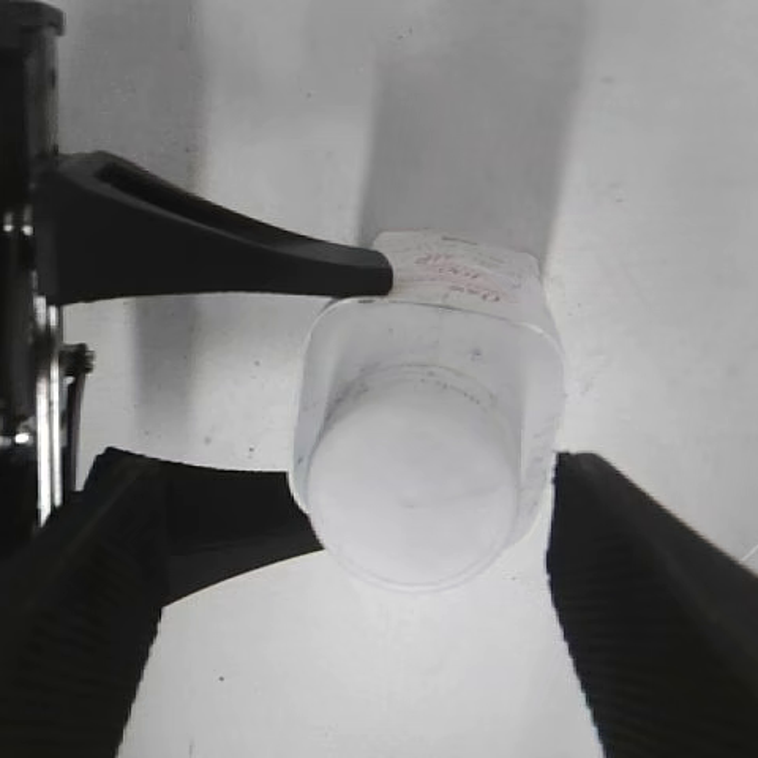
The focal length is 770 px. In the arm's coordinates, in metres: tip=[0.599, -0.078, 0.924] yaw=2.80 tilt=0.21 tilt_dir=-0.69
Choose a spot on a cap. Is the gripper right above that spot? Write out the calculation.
Cap: pixel (409, 466)
Where the gripper would land: (373, 470)
Error right in the image ≈ 0.007 m
Error up in the image ≈ 0.001 m
Image right, in the arm's axes = (cos(yaw), sin(yaw)) = (cos(2.80), sin(2.80)) = (-0.942, 0.335)
Image up, in the arm's axes = (-sin(yaw), cos(yaw)) = (-0.335, -0.942)
Move = error right * image right + error up * image up = 0.007 * (-0.942, 0.335) + 0.001 * (-0.335, -0.942) = (-0.007, 0.001) m
New position = tip + move = (0.599, -0.078) + (-0.007, 0.001) = (0.592, -0.077) m
Length of the move = sqrt((-0.007)^2 + 0.001^2) = 0.007 m
Lined up (within 0.02 m)? 0.007 < 0.02, so yes
